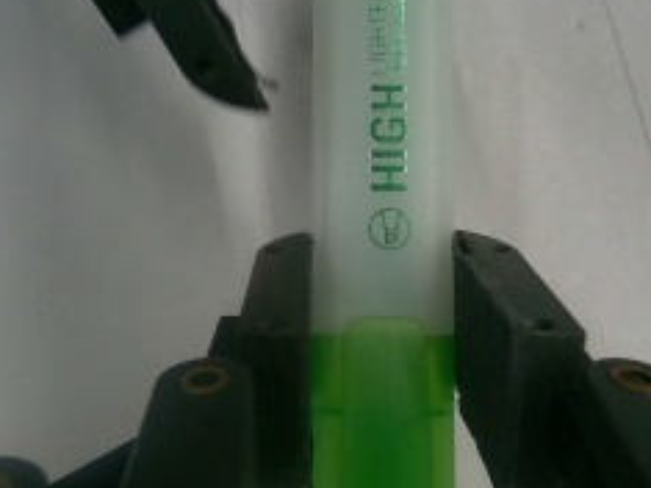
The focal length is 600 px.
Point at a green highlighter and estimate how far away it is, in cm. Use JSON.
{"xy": [383, 486], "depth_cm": 7.9}
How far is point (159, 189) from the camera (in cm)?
14.1
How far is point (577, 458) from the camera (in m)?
0.070
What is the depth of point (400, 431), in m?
0.080
